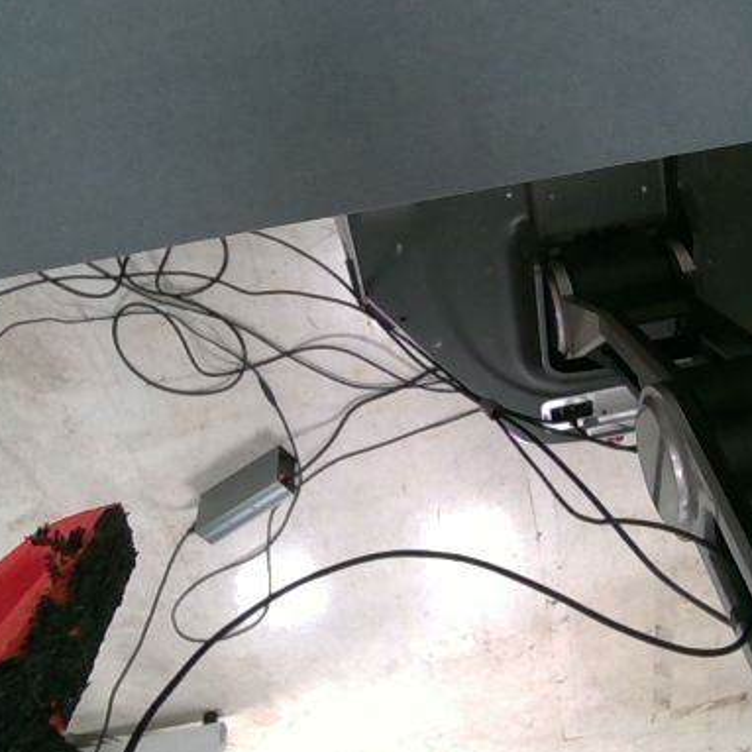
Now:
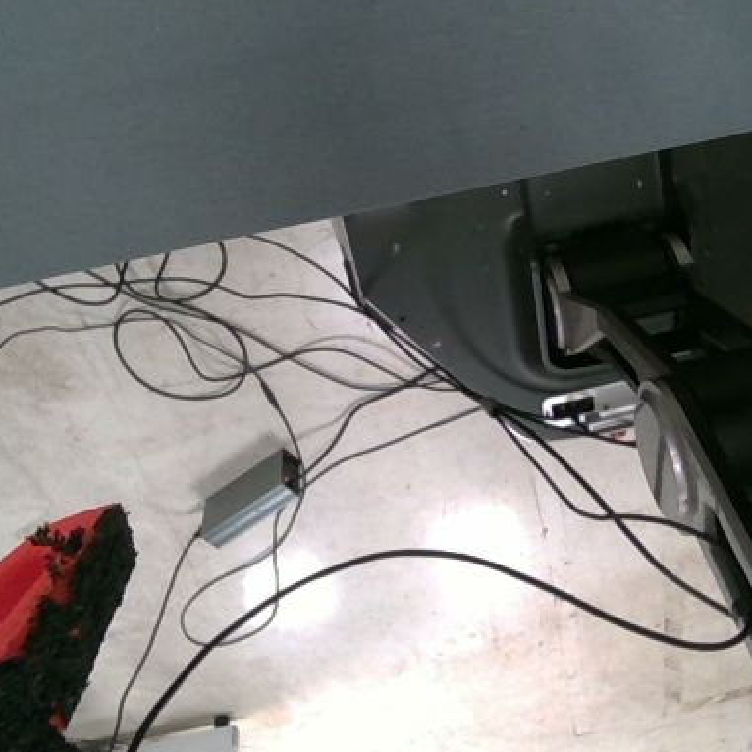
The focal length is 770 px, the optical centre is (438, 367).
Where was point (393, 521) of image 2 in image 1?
[388, 521]
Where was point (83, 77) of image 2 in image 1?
[105, 66]
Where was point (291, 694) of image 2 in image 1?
[281, 692]
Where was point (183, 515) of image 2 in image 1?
[177, 510]
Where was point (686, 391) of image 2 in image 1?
[688, 397]
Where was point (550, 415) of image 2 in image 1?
[549, 418]
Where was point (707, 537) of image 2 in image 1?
[706, 542]
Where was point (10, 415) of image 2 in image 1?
[7, 405]
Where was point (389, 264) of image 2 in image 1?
[392, 263]
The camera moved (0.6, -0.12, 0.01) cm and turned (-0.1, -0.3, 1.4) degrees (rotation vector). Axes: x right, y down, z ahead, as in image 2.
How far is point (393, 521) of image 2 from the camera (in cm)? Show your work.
In image 1: (388, 521)
Lens distortion: small
With the camera's turn undone = (388, 521) rotated by (0.1, 0.3, -1.4) degrees = (396, 521)
Shift in x = 396 − 393 = 3 px, too small to triangulate
Estimated depth ≈ 158.3 cm
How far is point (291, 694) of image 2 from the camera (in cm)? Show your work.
In image 1: (281, 692)
Lens distortion: small
With the camera's turn undone = (281, 692) rotated by (0.1, 0.3, -1.4) degrees = (293, 694)
Shift in x = 293 − 291 = 2 px, too small to triangulate
Estimated depth ≈ 183.1 cm
